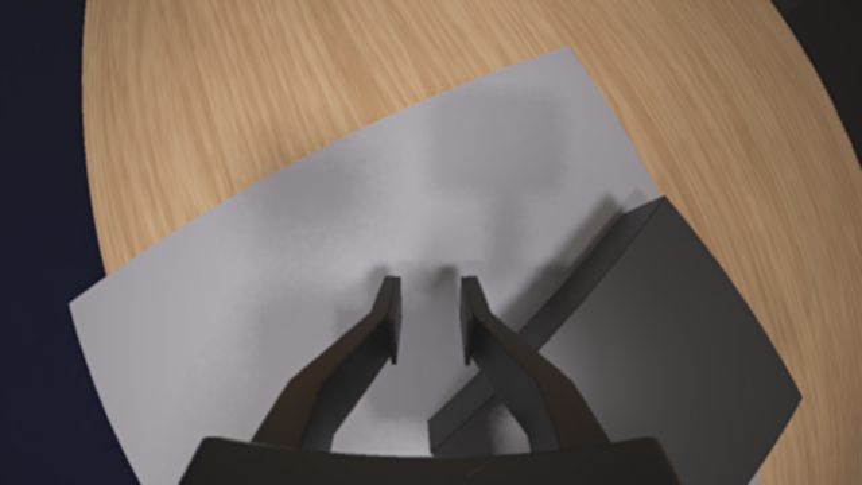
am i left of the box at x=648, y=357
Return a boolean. True
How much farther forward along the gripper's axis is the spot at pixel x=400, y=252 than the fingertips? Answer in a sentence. The forward distance from the fingertips along the approach axis to the spot at pixel x=400, y=252 is 3 centimeters.
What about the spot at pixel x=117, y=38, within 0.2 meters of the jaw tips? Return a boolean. False
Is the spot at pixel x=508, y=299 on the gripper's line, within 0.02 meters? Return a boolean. False
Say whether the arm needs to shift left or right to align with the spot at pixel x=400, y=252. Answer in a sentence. The spot at pixel x=400, y=252 lies to the gripper's left.
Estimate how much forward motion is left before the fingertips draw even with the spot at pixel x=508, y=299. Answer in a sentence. The fingertips would draw even with the spot at pixel x=508, y=299 after a forward move of 2 centimeters.
